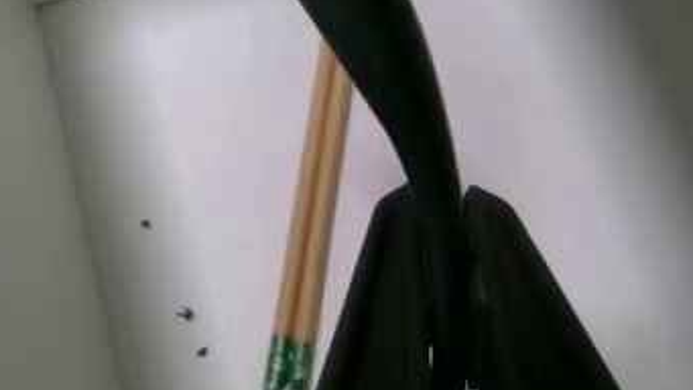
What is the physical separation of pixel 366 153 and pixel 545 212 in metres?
0.066

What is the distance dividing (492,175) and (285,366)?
0.316 ft

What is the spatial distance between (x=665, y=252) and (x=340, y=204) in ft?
0.369

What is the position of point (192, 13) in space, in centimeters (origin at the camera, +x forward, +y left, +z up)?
(25.4, 5.7, 6.7)

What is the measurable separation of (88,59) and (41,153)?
0.161ft

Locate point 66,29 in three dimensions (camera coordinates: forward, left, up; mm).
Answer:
(261, 105, 62)

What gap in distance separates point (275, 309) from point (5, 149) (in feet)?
0.310

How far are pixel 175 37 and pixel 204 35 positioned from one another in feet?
0.036

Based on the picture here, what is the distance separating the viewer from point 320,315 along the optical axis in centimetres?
22.1

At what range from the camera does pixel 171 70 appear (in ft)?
0.822

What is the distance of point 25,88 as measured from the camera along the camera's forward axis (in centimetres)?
22.9

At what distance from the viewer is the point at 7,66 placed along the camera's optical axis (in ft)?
0.718

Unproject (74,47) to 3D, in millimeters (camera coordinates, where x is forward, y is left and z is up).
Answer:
(259, 102, 55)

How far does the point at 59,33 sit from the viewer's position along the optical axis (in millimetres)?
261

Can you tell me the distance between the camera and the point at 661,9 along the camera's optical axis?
238 mm

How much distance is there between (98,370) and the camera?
210 millimetres

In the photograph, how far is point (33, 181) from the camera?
0.211 metres

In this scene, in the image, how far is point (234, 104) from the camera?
0.799 feet
